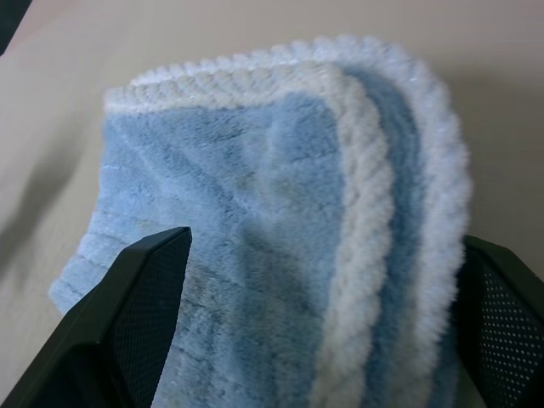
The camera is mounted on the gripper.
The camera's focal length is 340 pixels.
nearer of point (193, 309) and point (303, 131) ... Point (303, 131)
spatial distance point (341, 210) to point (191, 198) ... 61 mm
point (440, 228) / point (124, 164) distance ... 119 mm
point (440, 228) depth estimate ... 70 mm
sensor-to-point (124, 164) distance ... 138 mm
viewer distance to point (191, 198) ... 116 mm
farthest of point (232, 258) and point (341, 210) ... Point (232, 258)
